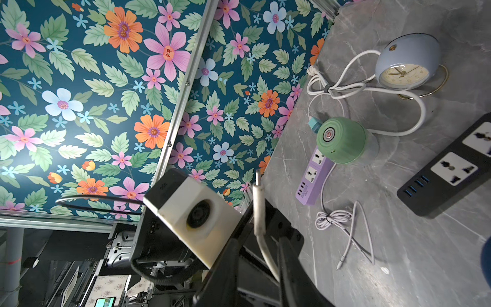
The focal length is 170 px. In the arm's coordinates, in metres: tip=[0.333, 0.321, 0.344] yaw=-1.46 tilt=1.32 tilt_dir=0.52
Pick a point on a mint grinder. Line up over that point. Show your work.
Mint grinder: pixel (341, 141)
Spot straight below the gripper: (457, 271)
Offset right in the picture ~ -0.034 m
Offset up in the picture ~ 0.190 m
Picture right, in the arm's axes = (cos(yaw), sin(yaw)) = (cos(-1.46), sin(-1.46)) = (0.111, -0.994)
Picture up, in the arm's axes = (-sin(yaw), cos(yaw)) = (0.994, 0.111)
Move = offset right * picture right + offset up * picture up = -0.034 * (0.111, -0.994) + 0.190 * (0.994, 0.111) = (0.185, 0.055) m
New position = tip + move = (0.333, 0.321) + (0.185, 0.055) = (0.518, 0.376) m
Length of the move = sqrt(0.185**2 + 0.055**2) = 0.193 m
Lined up to begin with (within 0.02 m)? 0.193 >= 0.02, so no
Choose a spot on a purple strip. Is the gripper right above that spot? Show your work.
Purple strip: pixel (312, 178)
Spot straight below the gripper: (457, 271)
Offset right in the picture ~ -0.177 m
Offset up in the picture ~ 0.204 m
Picture right, in the arm's axes = (cos(yaw), sin(yaw)) = (cos(-1.46), sin(-1.46)) = (0.111, -0.994)
Picture up, in the arm's axes = (-sin(yaw), cos(yaw)) = (0.994, 0.111)
Move = offset right * picture right + offset up * picture up = -0.177 * (0.111, -0.994) + 0.204 * (0.994, 0.111) = (0.183, 0.199) m
New position = tip + move = (0.333, 0.321) + (0.183, 0.199) = (0.516, 0.520) m
Length of the move = sqrt(0.183**2 + 0.199**2) = 0.270 m
Lined up (within 0.02 m)? 0.270 >= 0.02, so no
